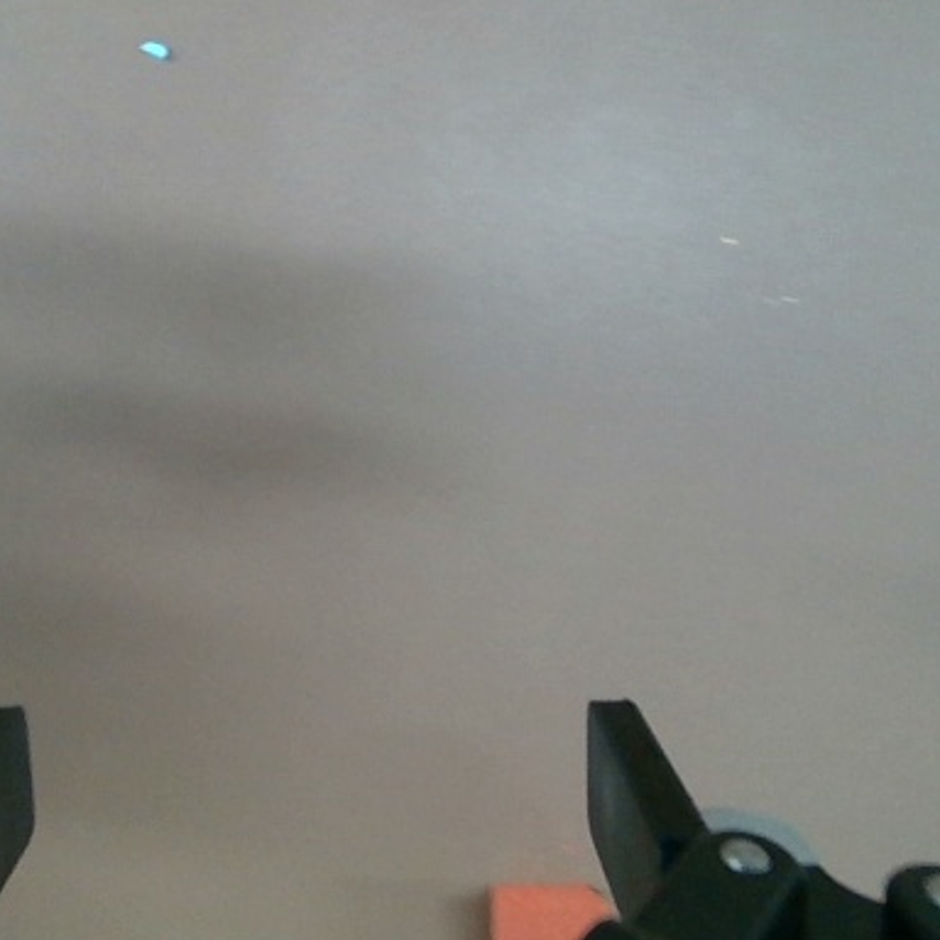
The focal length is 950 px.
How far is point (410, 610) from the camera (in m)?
0.488
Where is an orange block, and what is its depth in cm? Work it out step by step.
Location: (539, 916)
Opposite edges: (490, 917), (605, 917)
Size in pixels = 605 − 490 = 115 px
True size ≈ 5.9 cm
Depth = focal length × true size ÷ size in pixels = 950 × 5.9 ÷ 115 = 48.7 cm
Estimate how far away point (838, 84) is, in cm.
43.7
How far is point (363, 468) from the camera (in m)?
0.478
